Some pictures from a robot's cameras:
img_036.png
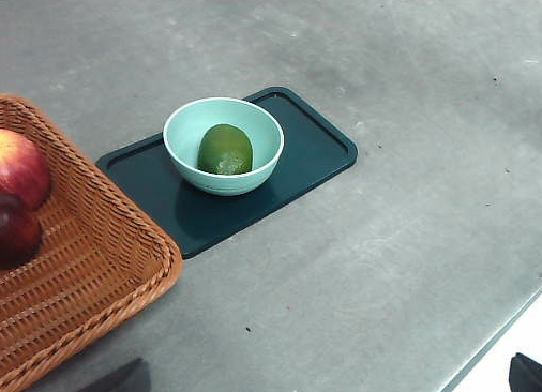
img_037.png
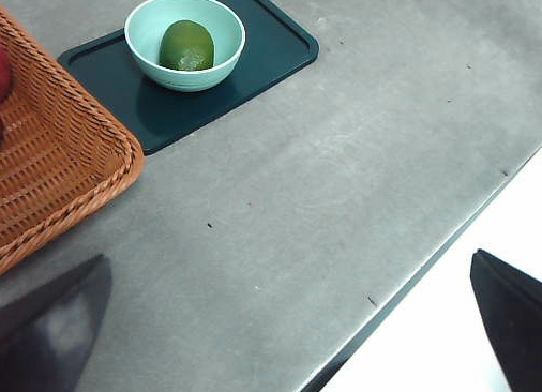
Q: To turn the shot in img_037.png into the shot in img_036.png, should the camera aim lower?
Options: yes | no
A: no
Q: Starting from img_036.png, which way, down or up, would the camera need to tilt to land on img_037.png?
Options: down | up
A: down
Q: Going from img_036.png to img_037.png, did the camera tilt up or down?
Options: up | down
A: down
